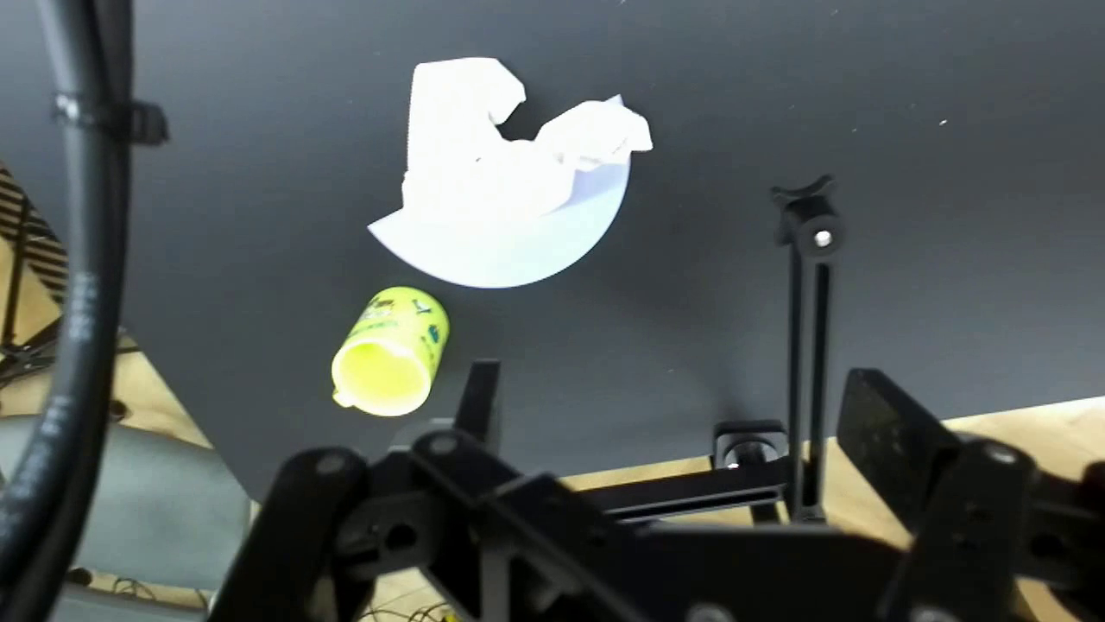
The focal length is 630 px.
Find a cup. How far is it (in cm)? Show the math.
Pixel: (382, 381)
Edge pixels: (369, 412), (410, 287)
Apparent size = sqrt((410 - 369)**2 + (412 - 287)**2) = 132 px
Physical size ~ 12.5 cm
Depth = focal length * physical size / apparent size = 630 * 12.5 / 132 = 59.7 cm
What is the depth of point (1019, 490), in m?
0.102
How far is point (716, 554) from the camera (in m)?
0.091
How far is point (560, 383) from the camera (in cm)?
68.2
